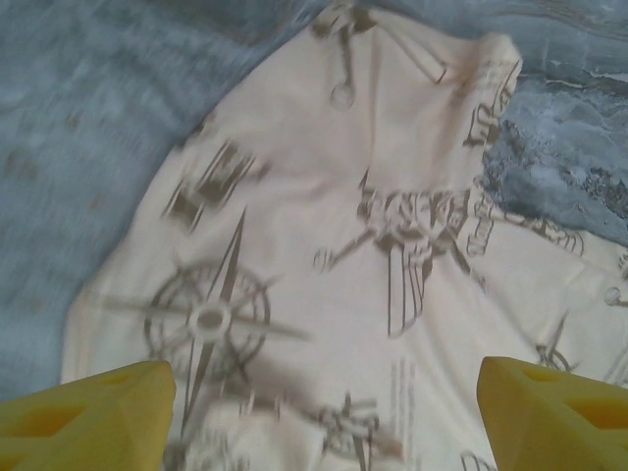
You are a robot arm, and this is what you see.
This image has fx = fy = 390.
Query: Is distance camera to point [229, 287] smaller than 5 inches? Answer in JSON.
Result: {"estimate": false}
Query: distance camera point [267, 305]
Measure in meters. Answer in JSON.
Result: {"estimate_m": 0.236}
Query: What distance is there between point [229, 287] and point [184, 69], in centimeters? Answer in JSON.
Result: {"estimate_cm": 12.8}
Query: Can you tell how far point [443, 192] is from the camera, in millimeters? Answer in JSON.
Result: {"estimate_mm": 268}
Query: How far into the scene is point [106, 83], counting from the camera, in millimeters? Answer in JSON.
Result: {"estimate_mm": 207}
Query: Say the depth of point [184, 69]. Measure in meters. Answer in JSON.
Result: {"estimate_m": 0.218}
